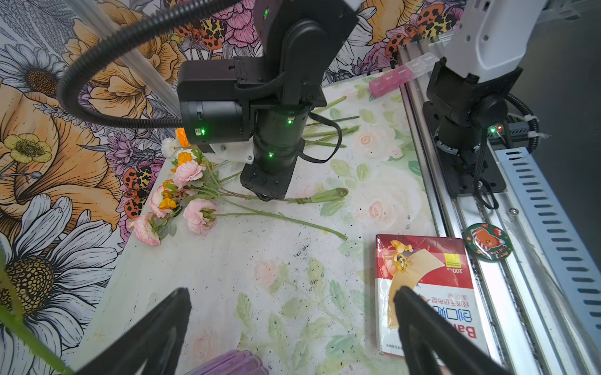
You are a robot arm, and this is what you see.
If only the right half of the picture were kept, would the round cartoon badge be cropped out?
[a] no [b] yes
[a]

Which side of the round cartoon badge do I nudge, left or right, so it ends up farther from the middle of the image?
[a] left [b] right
[a]

